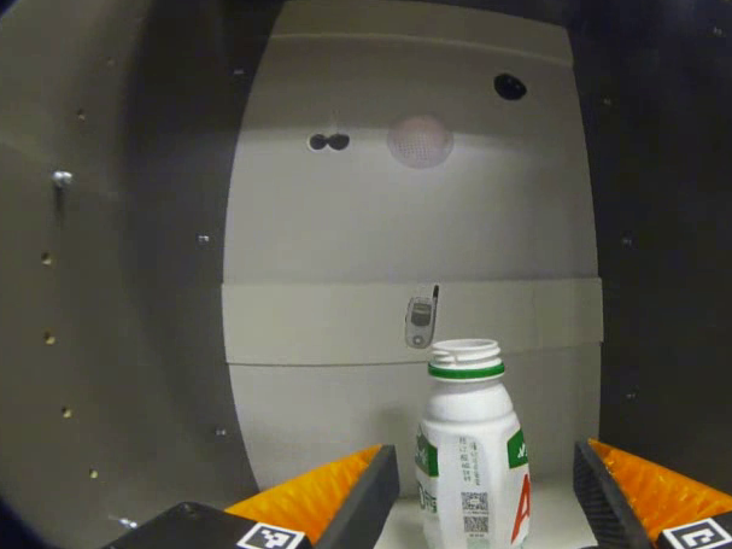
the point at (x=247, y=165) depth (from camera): 14 inches
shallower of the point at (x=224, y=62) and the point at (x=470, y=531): The point at (x=470, y=531)
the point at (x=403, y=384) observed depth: 13 inches
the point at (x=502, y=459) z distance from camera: 7 inches
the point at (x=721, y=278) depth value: 7 inches
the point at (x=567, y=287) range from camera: 13 inches
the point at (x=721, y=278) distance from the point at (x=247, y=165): 16 inches
